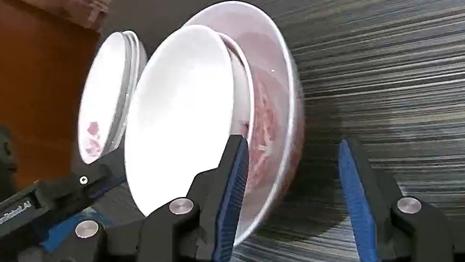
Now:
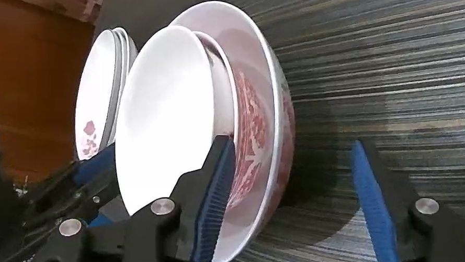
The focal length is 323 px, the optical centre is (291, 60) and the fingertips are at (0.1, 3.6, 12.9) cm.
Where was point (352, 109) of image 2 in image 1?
[354, 105]
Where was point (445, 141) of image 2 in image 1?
[443, 133]
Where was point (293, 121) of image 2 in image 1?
[304, 115]
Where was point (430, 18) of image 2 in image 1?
[426, 22]
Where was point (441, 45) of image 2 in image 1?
[436, 47]
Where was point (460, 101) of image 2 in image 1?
[454, 96]
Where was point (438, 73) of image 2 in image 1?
[433, 71]
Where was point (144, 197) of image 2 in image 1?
[157, 198]
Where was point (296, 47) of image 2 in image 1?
[303, 50]
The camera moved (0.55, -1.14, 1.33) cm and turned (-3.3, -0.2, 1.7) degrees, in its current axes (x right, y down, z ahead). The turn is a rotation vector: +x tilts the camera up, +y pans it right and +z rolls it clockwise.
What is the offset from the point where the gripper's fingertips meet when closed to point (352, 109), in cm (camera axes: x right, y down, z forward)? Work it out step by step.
Match in image 1: (354, 105)
Lens distortion: small
With the camera's turn undone = (354, 105) rotated by (3.3, 0.2, -1.7) degrees = (356, 84)
Disparity in y = 84 - 109 = -25 px
Pixels from centre = 84 - 60 = 24 px
Depth = (focal length × move down - pixels from centre × move ahead) / disparity = (323 × (-1.14) - 24 × 1.33) / (-25) = (-368.22 - 31.92) / (-25) = -400.14 / (-25) = 16.0 cm
Right of the camera = (x - centre x) × depth / focal length = (352 - 291) × 16.0 / 323 = 3.0 cm
Down from the camera = (y - centre y) × depth / focal length = (109 - 60) × 16.0 / 323 = 2.4 cm
From the fingertips = (right, down, depth) - fingertips = (3.0, 2.4, 16.0) - (0.1, 3.6, 12.9) = (2.9, -1.2, 3.1) cm
Between the fingers? no
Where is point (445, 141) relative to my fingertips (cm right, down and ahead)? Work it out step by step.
Match in image 1: (443, 133)
Lens distortion: significant, but it mostly cancels in the depth
With the camera's turn undone = (443, 133) rotated by (3.3, 0.2, -1.7) degrees = (445, 109)
Disparity in y = 109 - 141 = -32 px
Pixels from centre = 109 - 60 = 49 px
Depth = (focal length × move down - pixels from centre × move ahead) / disparity = (323 × (-1.14) - 49 × 1.33) / (-32) = (-368.22 - 65.17) / (-32) = -433.39 / (-32) = 13.5 cm
Right of the camera ≈ 7.2 cm
Down from the camera ≈ 3.8 cm
From the fingertips = (right, down, depth) - fingertips = (7.2, 3.8, 13.5) - (0.1, 3.6, 12.9) = (7.1, 0.2, 0.6) cm
Between the fingers? no
